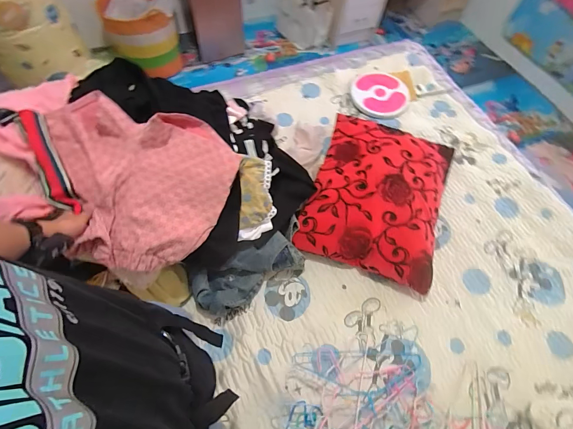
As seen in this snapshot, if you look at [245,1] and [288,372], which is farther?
[245,1]

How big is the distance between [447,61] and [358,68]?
1048 mm

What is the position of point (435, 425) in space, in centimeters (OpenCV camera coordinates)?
(39.2, 55.8, 82.9)

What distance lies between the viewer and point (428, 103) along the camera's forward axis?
1.367 metres

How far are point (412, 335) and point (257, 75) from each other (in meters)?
1.237

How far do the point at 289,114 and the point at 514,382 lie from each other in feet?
3.939

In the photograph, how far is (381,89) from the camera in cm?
136.8

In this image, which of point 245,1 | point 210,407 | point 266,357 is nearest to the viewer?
point 210,407

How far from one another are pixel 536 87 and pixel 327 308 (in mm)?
2038

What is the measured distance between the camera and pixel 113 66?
83.0cm

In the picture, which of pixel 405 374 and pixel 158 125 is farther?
pixel 405 374

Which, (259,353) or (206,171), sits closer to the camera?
(206,171)

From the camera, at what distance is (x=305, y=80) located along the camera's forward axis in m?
1.383

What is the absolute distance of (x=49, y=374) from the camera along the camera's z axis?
22.4 centimetres

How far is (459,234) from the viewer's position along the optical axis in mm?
1111

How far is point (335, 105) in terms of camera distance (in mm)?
1359

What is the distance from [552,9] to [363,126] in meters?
1.543

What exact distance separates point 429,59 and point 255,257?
4.176 ft

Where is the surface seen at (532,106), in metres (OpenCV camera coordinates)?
(1.521, -0.667, 1.944)

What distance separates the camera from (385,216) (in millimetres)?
969

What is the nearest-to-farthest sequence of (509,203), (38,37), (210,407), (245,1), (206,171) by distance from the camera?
(210,407), (206,171), (509,203), (38,37), (245,1)

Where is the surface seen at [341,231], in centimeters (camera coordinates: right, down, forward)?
(17.4, 5.3, 99.3)

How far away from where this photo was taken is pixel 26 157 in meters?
0.678
